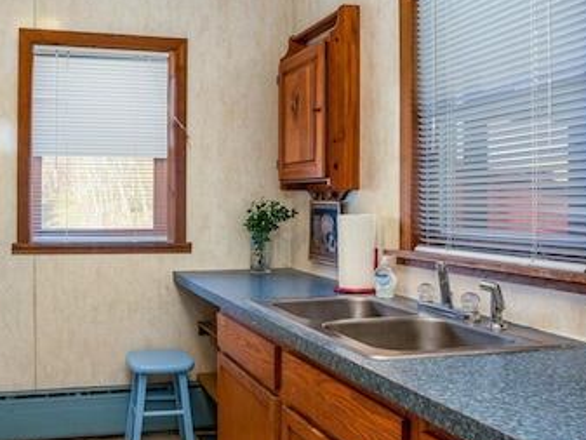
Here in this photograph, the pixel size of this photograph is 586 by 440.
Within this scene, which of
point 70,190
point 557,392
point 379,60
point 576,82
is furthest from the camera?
point 70,190

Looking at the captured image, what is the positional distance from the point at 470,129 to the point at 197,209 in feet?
5.54

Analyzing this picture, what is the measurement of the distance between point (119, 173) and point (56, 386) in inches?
45.5

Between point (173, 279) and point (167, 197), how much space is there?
0.44 meters

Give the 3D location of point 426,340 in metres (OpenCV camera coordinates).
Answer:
(0.41, 0.37, 2.19)

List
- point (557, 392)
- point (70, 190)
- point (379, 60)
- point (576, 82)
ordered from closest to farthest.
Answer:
point (557, 392)
point (576, 82)
point (379, 60)
point (70, 190)

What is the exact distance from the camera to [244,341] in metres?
2.42

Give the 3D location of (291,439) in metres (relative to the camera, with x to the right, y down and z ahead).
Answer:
(-0.01, 0.66, 2.04)

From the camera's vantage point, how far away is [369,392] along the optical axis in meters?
1.59

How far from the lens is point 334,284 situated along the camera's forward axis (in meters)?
3.01

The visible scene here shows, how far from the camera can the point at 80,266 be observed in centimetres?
332

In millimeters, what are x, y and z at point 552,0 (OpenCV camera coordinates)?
(720, -621, 1920)

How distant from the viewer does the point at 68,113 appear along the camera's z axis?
327 centimetres

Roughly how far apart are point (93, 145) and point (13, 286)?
835 millimetres

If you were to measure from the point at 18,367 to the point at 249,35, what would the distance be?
2171 millimetres

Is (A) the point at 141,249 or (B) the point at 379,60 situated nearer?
(B) the point at 379,60

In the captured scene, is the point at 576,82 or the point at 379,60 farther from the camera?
the point at 379,60

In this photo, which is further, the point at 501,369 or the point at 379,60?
the point at 379,60

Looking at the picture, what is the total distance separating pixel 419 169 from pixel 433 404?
1.37 meters

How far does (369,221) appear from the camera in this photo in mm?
2679

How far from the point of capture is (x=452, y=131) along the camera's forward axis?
2376 mm

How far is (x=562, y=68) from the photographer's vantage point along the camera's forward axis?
6.21ft

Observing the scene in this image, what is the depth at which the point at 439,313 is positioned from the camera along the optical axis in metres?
2.21
